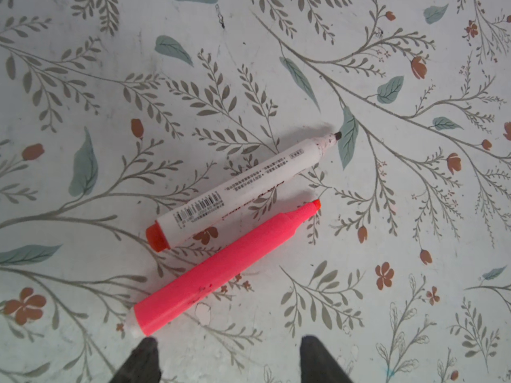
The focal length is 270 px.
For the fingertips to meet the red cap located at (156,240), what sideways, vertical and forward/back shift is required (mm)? Left by 36 millimeters, up by 10 millimeters and forward by 49 millimeters
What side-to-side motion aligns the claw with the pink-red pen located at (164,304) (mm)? Left by 32 millimeters
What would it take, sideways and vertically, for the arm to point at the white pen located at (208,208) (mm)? Left by 11 millimeters and up by 20 millimeters
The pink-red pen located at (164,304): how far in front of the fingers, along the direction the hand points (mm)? Approx. 36 millimeters
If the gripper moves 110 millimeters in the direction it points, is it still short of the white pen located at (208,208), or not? No
